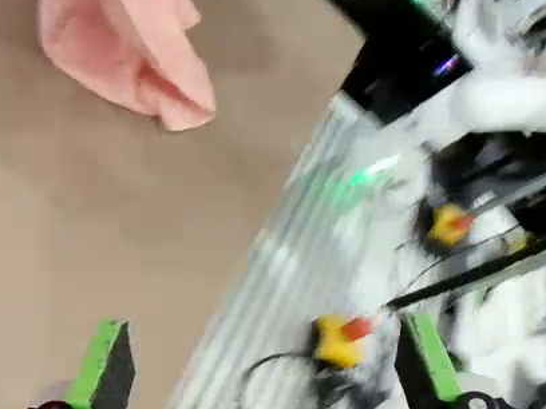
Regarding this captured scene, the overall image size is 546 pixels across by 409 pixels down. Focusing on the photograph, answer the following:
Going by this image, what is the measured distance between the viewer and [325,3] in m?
1.113

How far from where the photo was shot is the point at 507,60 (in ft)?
7.198

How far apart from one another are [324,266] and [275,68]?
402mm

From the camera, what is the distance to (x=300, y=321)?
880 mm

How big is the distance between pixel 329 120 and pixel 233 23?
0.383 m

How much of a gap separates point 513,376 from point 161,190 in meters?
0.997

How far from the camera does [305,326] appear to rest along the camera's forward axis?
0.883 m

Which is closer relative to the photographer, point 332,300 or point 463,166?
point 332,300

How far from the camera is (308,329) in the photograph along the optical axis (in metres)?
0.883

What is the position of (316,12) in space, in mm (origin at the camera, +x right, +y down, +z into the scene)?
(102, -446, 1068)

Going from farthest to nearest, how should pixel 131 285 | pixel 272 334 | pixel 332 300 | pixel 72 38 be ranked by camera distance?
pixel 332 300
pixel 272 334
pixel 72 38
pixel 131 285

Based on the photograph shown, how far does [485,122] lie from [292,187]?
1.370 feet

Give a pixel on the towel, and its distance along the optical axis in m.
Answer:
(129, 31), 0.588 m

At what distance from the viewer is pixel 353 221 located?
1067mm

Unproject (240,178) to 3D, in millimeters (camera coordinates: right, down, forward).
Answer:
(-50, -39, 734)

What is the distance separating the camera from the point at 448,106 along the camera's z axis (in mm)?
972

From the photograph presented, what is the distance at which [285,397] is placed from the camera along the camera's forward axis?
2.591 feet

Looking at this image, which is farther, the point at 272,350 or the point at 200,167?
the point at 272,350
